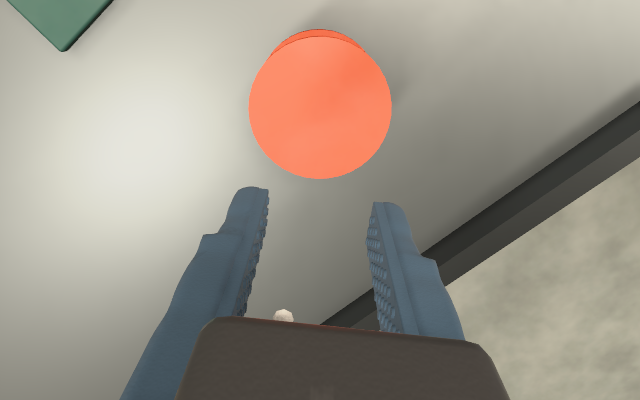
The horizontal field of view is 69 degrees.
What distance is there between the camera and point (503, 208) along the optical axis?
296 millimetres

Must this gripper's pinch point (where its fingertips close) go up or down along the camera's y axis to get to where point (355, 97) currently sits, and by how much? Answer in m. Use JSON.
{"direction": "up", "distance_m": 0.055}

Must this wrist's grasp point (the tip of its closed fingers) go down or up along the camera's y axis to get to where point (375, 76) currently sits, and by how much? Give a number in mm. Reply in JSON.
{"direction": "up", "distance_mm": 64}

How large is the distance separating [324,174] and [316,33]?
0.080 meters

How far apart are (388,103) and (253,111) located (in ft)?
0.216

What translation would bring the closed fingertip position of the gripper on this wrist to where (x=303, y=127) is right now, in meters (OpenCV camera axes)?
(-0.008, -0.042, 0.063)

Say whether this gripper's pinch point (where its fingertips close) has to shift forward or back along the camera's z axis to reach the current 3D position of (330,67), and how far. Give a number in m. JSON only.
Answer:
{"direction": "forward", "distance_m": 0.052}

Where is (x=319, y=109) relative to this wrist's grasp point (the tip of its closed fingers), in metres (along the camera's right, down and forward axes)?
(0.000, -0.050, 0.060)

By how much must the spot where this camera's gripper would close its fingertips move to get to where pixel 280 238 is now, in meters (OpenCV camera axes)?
(-0.026, 0.020, 0.147)

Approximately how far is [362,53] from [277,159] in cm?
6.6

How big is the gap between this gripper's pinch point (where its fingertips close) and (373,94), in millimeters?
85

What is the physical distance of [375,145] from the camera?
0.774 feet

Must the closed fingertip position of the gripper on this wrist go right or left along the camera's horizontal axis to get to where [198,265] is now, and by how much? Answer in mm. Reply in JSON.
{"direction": "left", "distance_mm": 29}

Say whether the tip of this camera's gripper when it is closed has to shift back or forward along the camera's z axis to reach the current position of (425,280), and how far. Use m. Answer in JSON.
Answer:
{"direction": "back", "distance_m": 0.048}

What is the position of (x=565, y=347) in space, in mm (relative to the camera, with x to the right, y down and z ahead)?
(774, 465, 1472)

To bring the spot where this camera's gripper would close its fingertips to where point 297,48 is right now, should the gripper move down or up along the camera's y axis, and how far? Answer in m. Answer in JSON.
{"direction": "up", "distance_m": 0.076}

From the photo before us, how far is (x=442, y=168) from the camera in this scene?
0.297 metres

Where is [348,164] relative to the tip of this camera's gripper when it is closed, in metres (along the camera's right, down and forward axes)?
(0.015, -0.024, 0.071)

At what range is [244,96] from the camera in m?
0.277

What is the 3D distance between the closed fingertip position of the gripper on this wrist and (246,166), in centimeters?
13.7
